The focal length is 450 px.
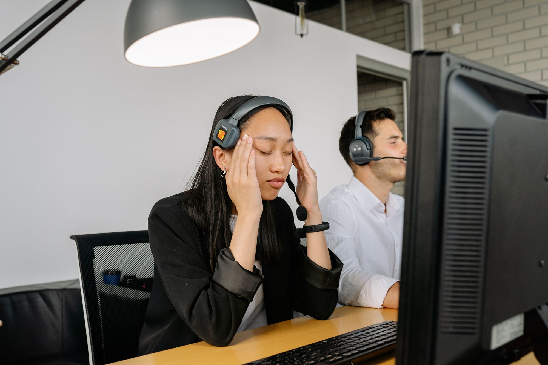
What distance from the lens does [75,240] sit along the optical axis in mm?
1146

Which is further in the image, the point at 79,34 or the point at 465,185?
the point at 79,34

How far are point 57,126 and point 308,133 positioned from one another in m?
1.81

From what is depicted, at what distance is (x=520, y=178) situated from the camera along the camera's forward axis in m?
0.54

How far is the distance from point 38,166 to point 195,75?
3.57ft

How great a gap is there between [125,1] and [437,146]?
8.01 feet

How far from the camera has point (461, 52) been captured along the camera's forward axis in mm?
4422

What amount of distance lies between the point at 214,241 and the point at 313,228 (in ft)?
0.93

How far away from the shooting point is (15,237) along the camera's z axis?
2.05 metres

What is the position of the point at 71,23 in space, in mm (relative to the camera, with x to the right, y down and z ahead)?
(-1017, -798, 2275)

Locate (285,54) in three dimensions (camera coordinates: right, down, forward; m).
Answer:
(0.08, -0.94, 3.33)

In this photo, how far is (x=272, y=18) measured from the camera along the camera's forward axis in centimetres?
324

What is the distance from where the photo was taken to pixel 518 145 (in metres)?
0.53

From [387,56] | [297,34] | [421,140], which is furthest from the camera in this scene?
[387,56]

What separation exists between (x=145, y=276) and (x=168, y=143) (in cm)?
144

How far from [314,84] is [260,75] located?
557 millimetres

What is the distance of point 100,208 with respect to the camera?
234 centimetres

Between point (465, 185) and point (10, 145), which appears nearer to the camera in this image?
point (465, 185)

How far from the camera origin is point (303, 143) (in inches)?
134

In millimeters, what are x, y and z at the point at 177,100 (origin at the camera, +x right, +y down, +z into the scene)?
(-574, -490, 2697)

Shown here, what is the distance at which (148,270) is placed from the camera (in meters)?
1.31

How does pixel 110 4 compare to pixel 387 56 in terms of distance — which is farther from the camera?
pixel 387 56

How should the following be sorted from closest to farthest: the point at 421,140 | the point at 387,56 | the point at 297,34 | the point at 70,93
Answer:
the point at 421,140
the point at 70,93
the point at 297,34
the point at 387,56
